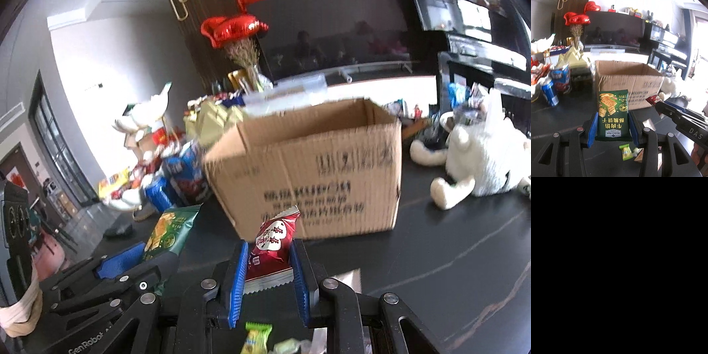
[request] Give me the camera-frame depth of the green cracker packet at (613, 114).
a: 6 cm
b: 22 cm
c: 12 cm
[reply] c
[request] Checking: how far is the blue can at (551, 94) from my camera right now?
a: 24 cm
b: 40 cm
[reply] a
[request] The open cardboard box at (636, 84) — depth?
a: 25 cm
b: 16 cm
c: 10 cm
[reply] a
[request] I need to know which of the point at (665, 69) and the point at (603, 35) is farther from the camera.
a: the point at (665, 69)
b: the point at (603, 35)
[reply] b
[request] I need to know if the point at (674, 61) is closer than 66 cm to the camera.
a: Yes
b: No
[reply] b
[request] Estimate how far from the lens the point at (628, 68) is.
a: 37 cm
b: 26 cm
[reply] a
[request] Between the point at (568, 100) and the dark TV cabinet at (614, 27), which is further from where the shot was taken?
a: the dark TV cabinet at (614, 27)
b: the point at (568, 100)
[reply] a
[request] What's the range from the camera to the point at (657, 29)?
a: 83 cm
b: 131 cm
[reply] b
